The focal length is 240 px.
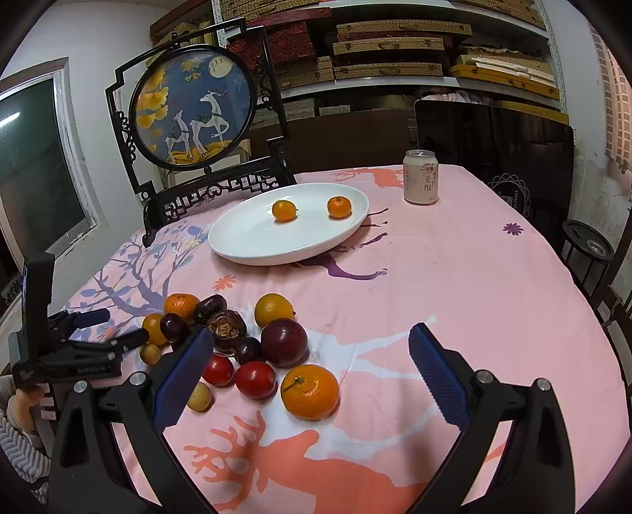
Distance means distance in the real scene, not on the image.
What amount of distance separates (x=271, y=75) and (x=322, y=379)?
560 millimetres

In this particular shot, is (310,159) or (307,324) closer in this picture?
(307,324)

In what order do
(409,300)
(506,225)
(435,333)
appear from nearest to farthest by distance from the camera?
(435,333), (409,300), (506,225)

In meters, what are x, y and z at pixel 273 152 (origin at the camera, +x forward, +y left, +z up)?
(0.520, 0.092, 0.245)

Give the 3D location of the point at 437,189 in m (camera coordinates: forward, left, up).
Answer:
(0.386, -0.224, 0.124)

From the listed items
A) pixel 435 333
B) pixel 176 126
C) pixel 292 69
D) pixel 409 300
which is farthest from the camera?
pixel 292 69

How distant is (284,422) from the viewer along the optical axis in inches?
5.89

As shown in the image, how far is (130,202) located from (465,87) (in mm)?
1978

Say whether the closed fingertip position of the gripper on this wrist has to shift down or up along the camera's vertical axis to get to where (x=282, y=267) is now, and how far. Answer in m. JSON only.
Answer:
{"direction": "up", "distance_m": 0.025}

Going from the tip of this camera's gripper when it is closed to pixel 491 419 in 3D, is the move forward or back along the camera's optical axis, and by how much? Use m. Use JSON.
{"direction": "back", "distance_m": 0.086}

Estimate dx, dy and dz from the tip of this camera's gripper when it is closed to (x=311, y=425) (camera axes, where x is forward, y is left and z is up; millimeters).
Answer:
(16, 2, -83)

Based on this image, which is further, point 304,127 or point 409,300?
point 304,127

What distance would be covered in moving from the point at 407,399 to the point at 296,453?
88 mm

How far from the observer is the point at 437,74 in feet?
2.598

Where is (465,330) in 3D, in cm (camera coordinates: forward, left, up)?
(17.9, -13.6, -6.4)

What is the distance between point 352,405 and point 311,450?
46mm

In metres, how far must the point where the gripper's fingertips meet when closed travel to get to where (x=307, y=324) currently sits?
0.103

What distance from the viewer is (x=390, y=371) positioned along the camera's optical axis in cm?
17.0

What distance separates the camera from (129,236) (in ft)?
3.829

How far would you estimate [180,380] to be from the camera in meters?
0.072

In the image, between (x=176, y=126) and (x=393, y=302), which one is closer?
(x=393, y=302)

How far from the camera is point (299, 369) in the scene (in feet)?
0.508

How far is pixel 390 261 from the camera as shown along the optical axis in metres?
0.283

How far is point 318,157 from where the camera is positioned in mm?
1172

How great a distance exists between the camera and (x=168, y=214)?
21.17 inches

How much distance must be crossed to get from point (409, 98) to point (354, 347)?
4.161ft

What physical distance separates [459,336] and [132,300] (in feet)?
1.427
